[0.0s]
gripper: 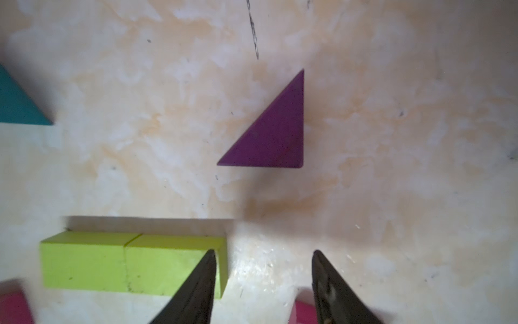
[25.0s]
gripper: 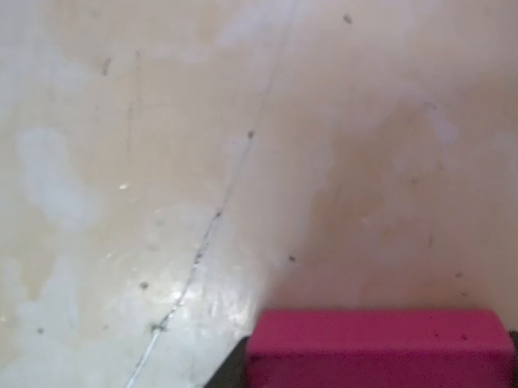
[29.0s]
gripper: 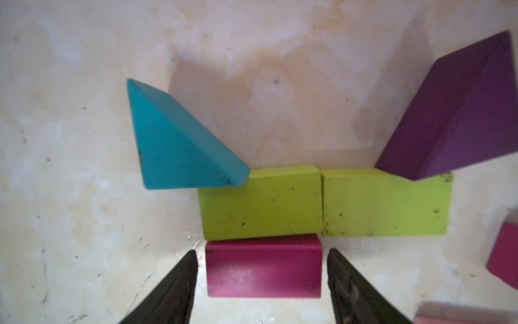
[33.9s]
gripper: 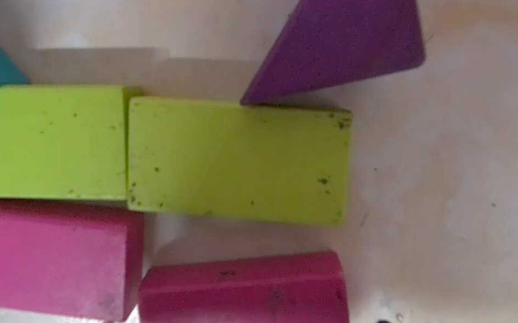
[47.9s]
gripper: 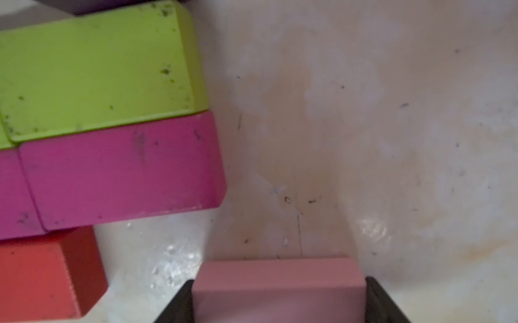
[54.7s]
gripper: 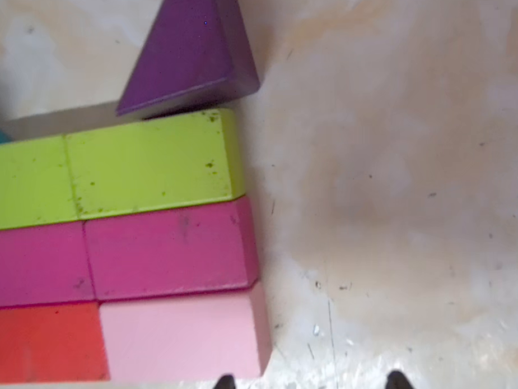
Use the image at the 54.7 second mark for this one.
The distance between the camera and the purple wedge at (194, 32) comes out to 0.11 meters.
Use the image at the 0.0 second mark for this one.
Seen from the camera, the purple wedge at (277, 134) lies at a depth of 0.08 meters.
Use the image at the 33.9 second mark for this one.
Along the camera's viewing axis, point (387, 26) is 0.08 meters out.
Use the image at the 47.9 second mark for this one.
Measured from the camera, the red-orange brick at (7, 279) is 0.09 meters away.
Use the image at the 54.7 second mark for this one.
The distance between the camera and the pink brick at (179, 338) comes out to 0.14 meters.
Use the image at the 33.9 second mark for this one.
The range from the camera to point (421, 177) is 0.11 meters.
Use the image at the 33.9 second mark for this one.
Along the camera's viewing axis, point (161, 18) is 0.11 meters out.
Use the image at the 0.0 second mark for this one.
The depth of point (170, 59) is 0.11 meters.
